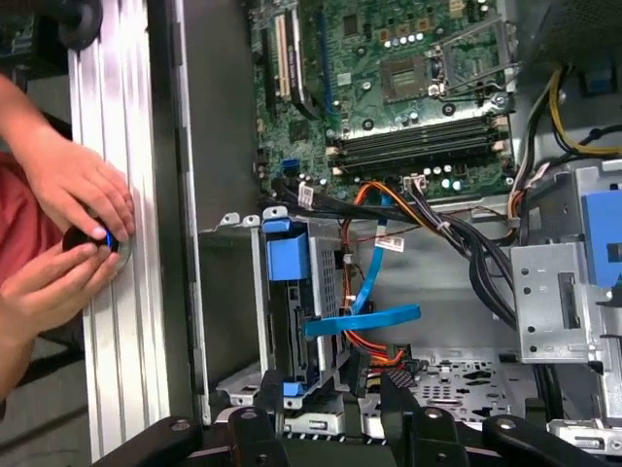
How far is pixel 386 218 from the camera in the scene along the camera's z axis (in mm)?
318

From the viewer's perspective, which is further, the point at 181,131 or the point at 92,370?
the point at 92,370

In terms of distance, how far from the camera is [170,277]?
0.262 metres

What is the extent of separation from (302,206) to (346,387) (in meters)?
0.149

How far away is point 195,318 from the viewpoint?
0.857 feet

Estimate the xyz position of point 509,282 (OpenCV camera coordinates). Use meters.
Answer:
(0.132, 0.029, 0.251)

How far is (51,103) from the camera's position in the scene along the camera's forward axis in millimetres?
1701

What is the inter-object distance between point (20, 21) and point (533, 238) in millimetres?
2143

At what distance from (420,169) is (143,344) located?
15.46 inches

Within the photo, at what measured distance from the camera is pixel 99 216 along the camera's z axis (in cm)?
46.6

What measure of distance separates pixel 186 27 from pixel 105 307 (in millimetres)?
384

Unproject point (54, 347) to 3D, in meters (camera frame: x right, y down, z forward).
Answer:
(-0.647, 0.280, 0.973)

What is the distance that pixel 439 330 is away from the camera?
368 millimetres

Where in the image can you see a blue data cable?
[365,319]

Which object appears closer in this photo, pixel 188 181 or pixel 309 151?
pixel 188 181

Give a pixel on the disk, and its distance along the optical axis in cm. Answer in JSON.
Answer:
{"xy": [292, 321], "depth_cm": 25.4}

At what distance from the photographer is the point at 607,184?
19.0 centimetres

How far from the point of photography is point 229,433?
0.346 ft

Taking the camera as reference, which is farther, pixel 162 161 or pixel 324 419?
pixel 162 161
